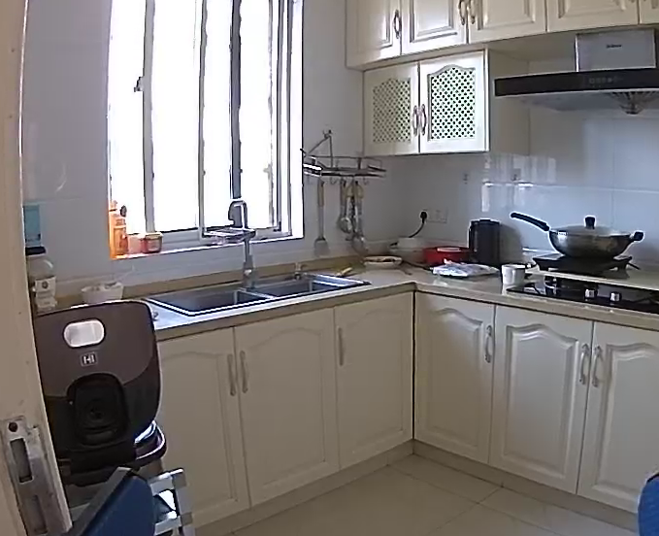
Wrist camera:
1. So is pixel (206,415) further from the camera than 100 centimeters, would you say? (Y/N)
Y
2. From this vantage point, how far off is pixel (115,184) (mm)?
2286 millimeters
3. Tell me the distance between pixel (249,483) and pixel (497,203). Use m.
1.654 meters
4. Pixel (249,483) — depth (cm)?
200.2 centimeters
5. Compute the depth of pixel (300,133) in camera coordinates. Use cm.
274.6 centimeters
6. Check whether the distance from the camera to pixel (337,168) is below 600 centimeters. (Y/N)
Y
